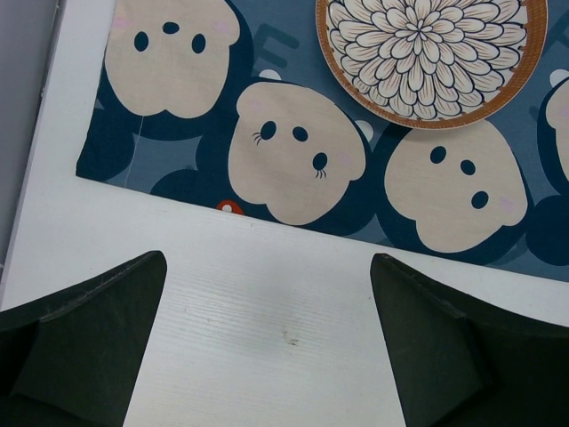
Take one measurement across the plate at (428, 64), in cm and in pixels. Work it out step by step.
Actual size ≈ 18.5 cm
Edge pixels: (328, 64), (536, 64)
Size in the image = 536 − 328 = 208 px
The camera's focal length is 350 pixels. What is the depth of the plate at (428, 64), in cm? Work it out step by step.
Depth = focal length × actual size ÷ size in the image = 350 × 18.5 ÷ 208 = 31.1 cm
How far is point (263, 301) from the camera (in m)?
0.334
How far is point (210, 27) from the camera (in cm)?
33.4
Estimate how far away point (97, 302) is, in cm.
9.5
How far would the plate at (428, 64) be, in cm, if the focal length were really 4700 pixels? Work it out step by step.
Depth = focal length × actual size ÷ size in the image = 4700 × 18.5 ÷ 208 = 418.0 cm
